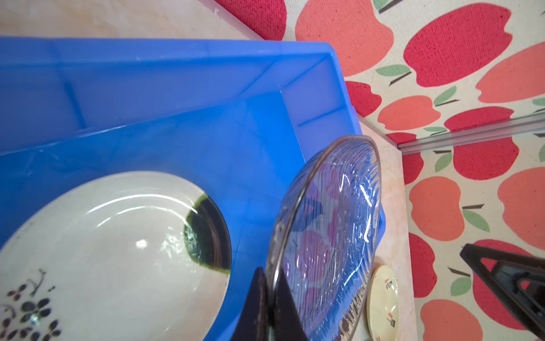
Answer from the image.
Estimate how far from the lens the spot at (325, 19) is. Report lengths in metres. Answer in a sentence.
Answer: The spot at (325, 19) appears at a camera distance of 0.299 metres.
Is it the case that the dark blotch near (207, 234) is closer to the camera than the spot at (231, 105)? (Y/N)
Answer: Y
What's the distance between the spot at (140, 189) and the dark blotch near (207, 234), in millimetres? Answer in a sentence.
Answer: A string stretched from the spot at (140, 189) to the dark blotch near (207, 234) would measure 71 millimetres.
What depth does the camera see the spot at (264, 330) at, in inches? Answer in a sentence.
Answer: The distance from the camera to the spot at (264, 330) is 2.5 inches.
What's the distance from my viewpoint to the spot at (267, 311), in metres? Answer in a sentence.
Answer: From the viewpoint of this photo, the spot at (267, 311) is 0.072 metres away.
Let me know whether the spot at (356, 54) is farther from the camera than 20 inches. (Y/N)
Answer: N
